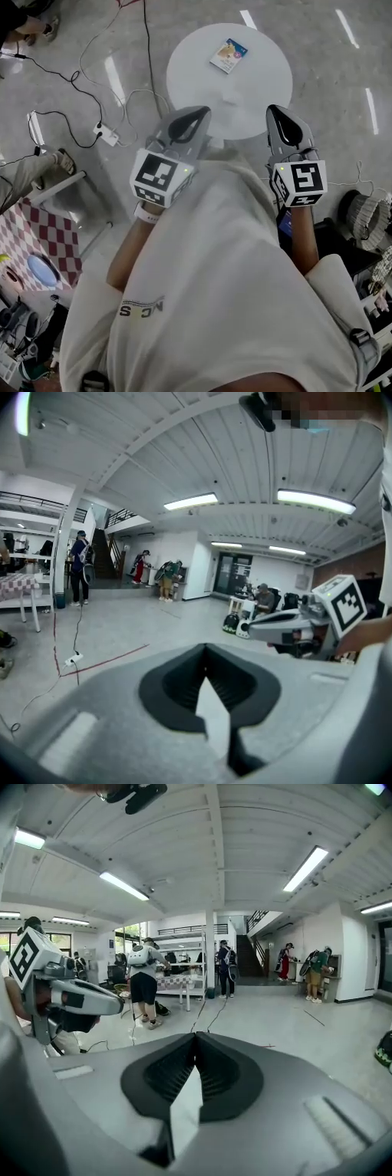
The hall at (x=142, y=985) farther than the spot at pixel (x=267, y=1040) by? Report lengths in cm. 34
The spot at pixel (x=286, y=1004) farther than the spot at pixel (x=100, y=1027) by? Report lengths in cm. 67
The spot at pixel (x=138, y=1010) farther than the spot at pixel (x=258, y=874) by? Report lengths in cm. 87
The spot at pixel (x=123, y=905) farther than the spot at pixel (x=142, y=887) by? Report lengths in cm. 69
